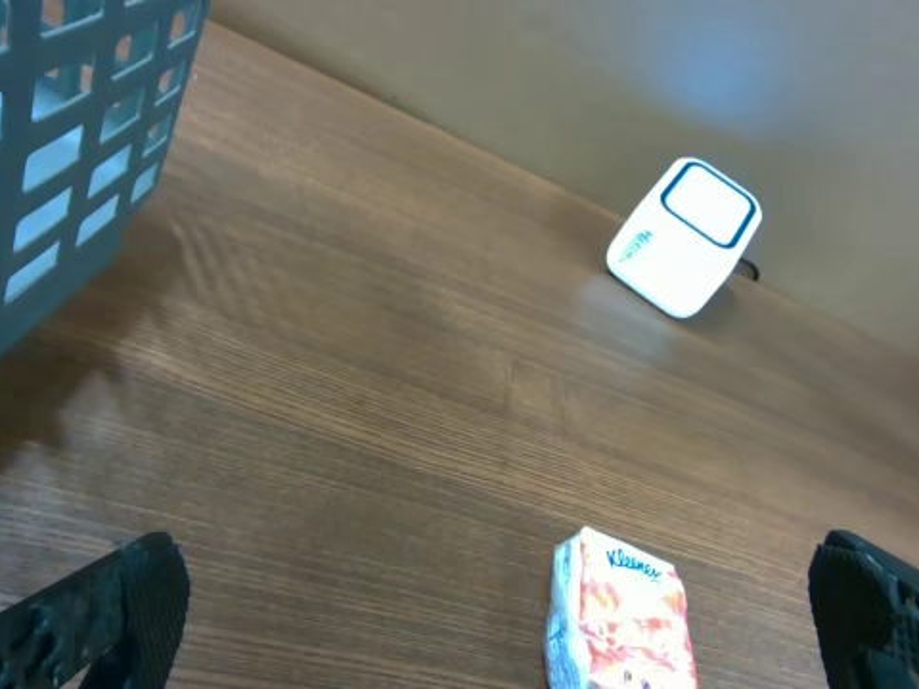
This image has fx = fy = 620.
How much reach is still needed along the approach axis to get level with the orange plastic packet? About 9.7 cm along the axis.
Could you tell me how far to the left or right the orange plastic packet is from the fingers? Something like 4.3 cm right.
What's the left-right, up-down, front-back correction to get the jaws on the grey-blue plastic basket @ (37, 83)? Move 11.4 cm left, 6.4 cm up and 9.2 cm forward.
